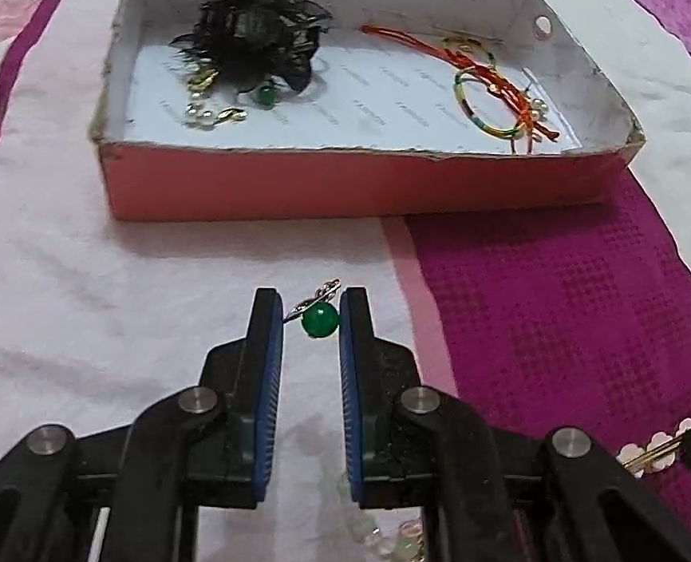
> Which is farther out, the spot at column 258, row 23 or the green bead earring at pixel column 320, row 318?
the spot at column 258, row 23
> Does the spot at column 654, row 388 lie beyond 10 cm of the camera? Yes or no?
yes
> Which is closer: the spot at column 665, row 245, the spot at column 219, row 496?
the spot at column 219, row 496
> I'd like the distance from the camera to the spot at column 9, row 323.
15.1 cm
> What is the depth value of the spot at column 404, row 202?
21.0 cm
